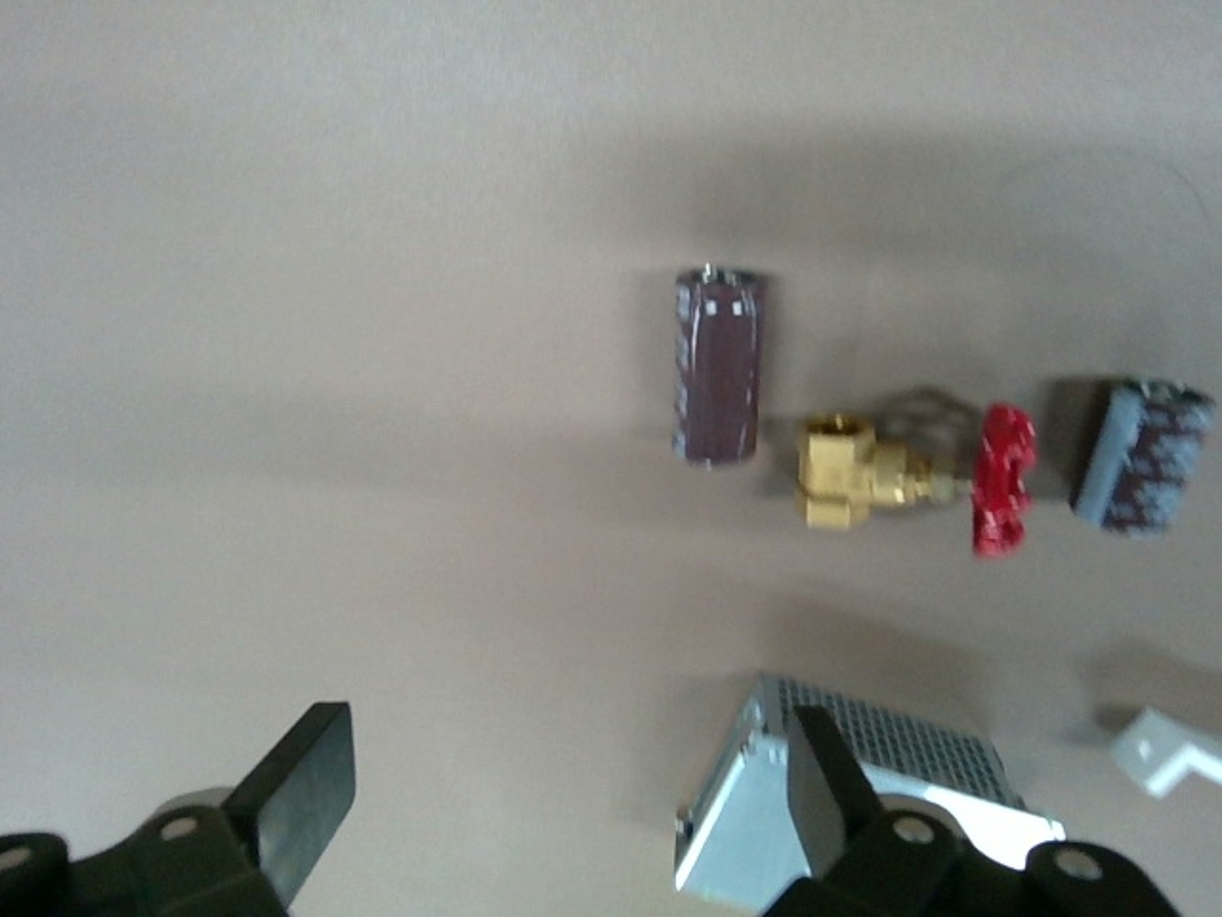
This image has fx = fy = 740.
<question>Give your best guess for how wide the brown capacitor at (718, 363) is. Tell me briefly.</question>
<answer>Around 1.1 inches, I'd say.</answer>
<question>length the brown capacitor at (718, 363) please
Tell me briefly.</question>
<answer>Around 2.6 inches, longest side.</answer>
<question>How much distance separates the camera from the brown capacitor at (718, 363)? Tell me briefly.</question>
<answer>Depth: 9.5 inches.</answer>
